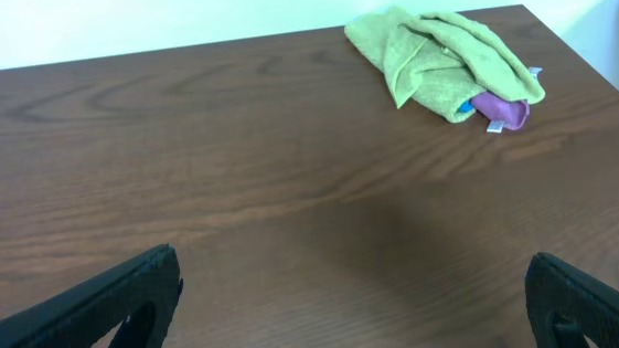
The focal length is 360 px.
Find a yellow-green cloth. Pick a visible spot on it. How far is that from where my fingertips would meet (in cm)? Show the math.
Where the fingertips would meet: at (349, 278), depth ≈ 9.5 cm
Yellow-green cloth: at (443, 59), depth ≈ 49.8 cm
Forward = object depth − fingertip depth = 49.8 − 9.5 = 40.3 cm
Right of the fingertips ≈ 13.0 cm
Down from the fingertips ≈ -15.8 cm
Total distance = √(forward² + right² + down²) = √(40.3² + 13.0² + (-15.8)²) = 45.2 cm
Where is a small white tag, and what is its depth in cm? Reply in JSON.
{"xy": [497, 125], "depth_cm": 49.3}
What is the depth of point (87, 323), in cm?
6.4
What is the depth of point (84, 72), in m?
0.536
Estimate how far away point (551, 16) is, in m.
0.822
